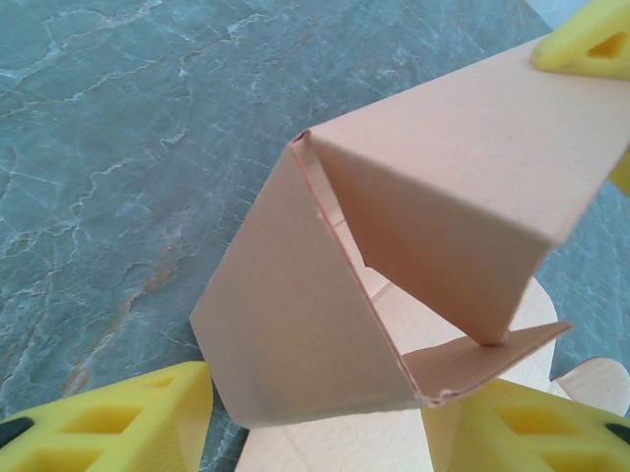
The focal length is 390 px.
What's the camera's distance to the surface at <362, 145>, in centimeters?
I'd estimate 6.1 centimeters.
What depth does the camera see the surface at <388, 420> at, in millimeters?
Around 163 millimeters.
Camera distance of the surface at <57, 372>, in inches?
It's about 4.8 inches away.
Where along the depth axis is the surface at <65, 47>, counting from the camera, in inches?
Around 6.9 inches.
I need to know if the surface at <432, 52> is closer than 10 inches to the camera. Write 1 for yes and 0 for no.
0
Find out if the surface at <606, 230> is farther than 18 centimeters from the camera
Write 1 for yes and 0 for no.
1
